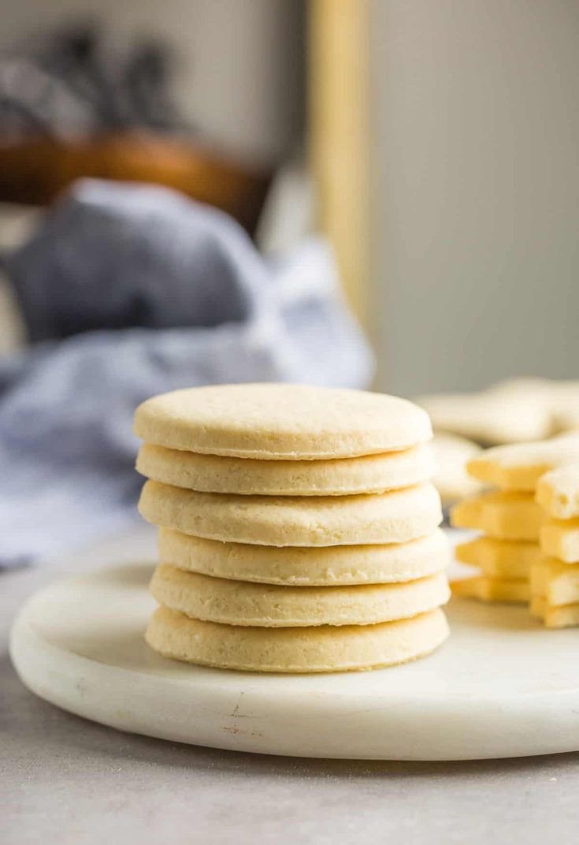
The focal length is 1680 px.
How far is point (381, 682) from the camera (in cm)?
35.7
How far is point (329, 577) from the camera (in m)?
0.358
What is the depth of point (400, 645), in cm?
36.8
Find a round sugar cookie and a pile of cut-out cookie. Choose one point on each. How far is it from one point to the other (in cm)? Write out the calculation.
Round sugar cookie: pixel (295, 643), depth ≈ 36.1 cm
Pile of cut-out cookie: pixel (292, 529), depth ≈ 35.6 cm
Gap in the image plane ≈ 2.5 cm
Depth gap = 36.1 − 35.6 = 0.5 cm
Total distance = √(gap in the image plane² + depth gap²) = √(2.5² + 0.5²) = 2.5 cm
